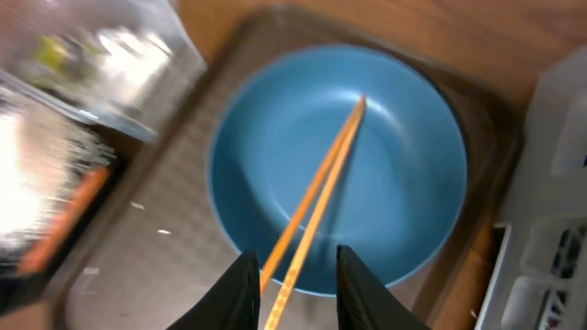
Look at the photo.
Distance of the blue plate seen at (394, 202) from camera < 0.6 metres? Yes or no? Yes.
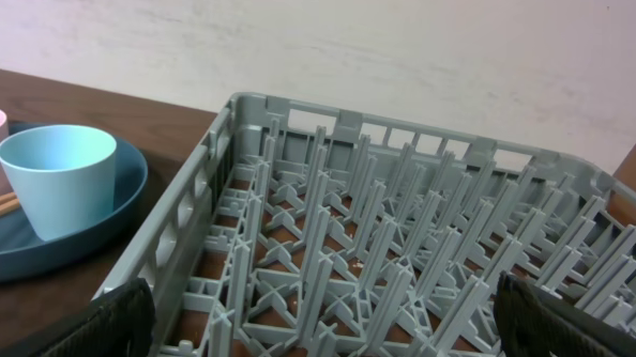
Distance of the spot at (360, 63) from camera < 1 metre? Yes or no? Yes.
